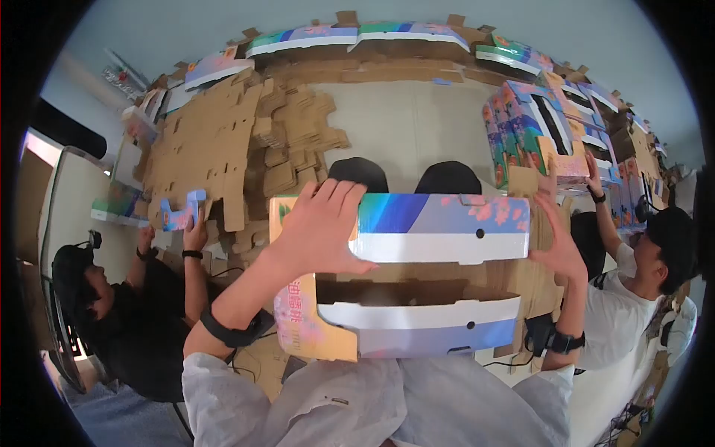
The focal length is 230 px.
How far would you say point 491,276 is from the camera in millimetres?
371

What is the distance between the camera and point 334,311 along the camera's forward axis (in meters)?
0.308

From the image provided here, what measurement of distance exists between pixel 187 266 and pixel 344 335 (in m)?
0.576

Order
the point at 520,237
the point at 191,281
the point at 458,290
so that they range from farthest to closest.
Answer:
the point at 191,281
the point at 458,290
the point at 520,237

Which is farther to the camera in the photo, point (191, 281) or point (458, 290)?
point (191, 281)

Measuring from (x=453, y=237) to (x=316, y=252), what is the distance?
0.599 ft

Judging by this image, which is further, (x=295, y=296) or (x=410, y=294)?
(x=410, y=294)

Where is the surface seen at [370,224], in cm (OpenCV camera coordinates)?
(1.0, 0.1, 30.1)

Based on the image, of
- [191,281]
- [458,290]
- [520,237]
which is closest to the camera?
[520,237]

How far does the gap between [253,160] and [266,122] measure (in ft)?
0.472

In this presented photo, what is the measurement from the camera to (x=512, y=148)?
0.669 metres

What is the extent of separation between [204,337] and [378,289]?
0.294 m

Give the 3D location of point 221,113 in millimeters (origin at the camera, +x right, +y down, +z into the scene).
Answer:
(-571, -440, 706)

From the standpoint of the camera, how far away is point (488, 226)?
292 mm

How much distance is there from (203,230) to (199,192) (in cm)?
13.4

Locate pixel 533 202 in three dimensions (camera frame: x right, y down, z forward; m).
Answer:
(0.345, -0.044, 0.370)

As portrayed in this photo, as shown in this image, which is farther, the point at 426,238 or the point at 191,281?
the point at 191,281

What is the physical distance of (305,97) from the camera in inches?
32.75

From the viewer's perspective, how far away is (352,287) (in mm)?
389

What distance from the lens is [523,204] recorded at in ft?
0.938

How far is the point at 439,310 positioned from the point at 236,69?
1145mm

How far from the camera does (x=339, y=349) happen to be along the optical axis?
0.979 feet

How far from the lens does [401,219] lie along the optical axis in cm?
30.1
